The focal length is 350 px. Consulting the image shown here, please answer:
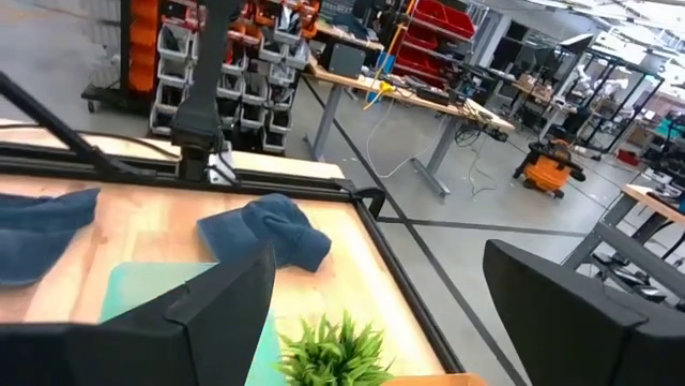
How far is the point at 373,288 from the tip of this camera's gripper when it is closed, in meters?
0.536

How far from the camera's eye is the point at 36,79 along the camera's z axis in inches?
94.39

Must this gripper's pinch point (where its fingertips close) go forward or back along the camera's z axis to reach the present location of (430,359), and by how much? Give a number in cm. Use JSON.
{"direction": "forward", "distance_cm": 42.2}

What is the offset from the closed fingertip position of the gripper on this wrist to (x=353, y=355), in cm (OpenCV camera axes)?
(-0.1, 13.9, 22.9)

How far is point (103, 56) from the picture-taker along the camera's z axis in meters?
2.504

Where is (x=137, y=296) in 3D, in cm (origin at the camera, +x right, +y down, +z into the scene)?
(-25.2, 12.3, 41.9)

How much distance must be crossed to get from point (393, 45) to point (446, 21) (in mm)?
975

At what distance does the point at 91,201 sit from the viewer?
1.727ft

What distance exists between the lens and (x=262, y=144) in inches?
94.10

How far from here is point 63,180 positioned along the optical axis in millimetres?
593

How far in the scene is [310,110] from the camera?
12.489 feet

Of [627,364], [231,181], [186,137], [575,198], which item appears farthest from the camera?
[575,198]

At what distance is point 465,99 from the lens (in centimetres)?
292.0

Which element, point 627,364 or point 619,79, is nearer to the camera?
point 627,364

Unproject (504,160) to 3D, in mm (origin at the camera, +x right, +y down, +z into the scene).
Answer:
(2143, -465, 4593)

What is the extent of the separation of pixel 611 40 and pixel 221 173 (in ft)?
19.683

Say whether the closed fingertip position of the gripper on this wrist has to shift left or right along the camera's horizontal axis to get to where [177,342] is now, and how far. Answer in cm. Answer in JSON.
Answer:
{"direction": "left", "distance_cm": 3.8}

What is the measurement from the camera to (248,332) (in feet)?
0.279

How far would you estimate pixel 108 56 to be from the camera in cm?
241.8

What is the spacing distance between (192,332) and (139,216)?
2.030 ft

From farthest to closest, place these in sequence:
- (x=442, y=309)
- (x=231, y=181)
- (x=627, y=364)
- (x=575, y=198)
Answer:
(x=575, y=198) > (x=442, y=309) > (x=231, y=181) > (x=627, y=364)

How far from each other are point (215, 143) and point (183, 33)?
5.697ft

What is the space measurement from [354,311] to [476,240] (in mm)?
2300

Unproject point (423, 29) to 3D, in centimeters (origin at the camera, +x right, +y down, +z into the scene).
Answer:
(111.5, -232.6, 483.3)

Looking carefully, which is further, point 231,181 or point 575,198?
point 575,198

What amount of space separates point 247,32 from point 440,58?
3695mm

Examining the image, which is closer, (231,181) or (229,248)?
(229,248)
